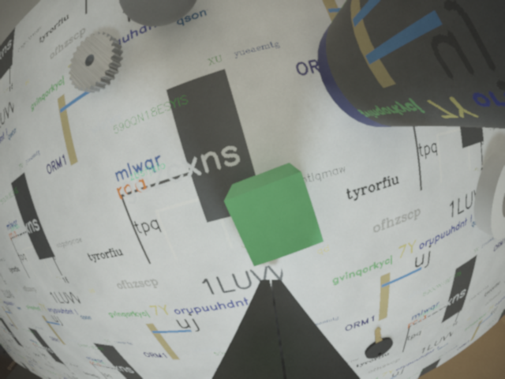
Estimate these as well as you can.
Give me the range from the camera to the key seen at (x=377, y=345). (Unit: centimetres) About 13.8 cm.
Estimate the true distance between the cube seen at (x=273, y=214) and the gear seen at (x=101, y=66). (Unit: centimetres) About 11.6 cm.
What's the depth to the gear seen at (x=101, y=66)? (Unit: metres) About 0.088 m.
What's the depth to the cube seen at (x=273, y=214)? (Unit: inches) About 3.3 in.
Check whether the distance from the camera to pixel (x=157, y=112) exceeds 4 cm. Yes.
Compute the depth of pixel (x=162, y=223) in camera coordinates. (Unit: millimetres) About 117 mm.
